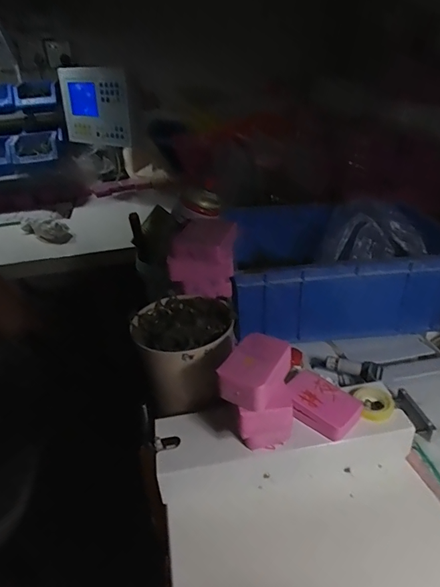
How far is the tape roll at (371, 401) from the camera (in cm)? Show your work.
Edge pixels: (352, 395), (391, 395)
True size ≈ 4.1 cm
Apparent size = 391 - 352 = 39 px
Focal length ≈ 420 px
Depth = focal length · true size / apparent size = 420 · 4.1 / 39 = 44.2 cm
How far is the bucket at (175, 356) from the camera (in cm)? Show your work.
Edge pixels: (181, 295), (181, 414)
True size ≈ 13.8 cm
Apparent size = 414 - 295 = 119 px
Depth = focal length · true size / apparent size = 420 · 13.8 / 119 = 48.7 cm
